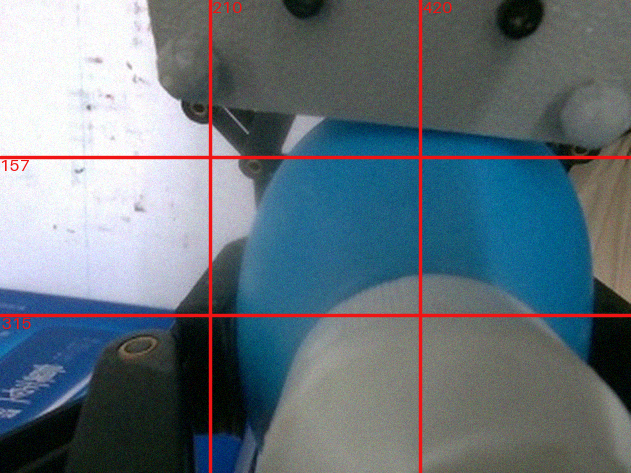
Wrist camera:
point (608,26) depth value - 6.7 cm.
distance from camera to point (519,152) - 8.1 cm.
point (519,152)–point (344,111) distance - 3.5 cm.
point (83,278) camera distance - 34.5 cm.
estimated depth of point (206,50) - 7.8 cm.
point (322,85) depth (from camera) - 7.5 cm.
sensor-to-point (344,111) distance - 7.7 cm.
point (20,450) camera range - 7.5 cm.
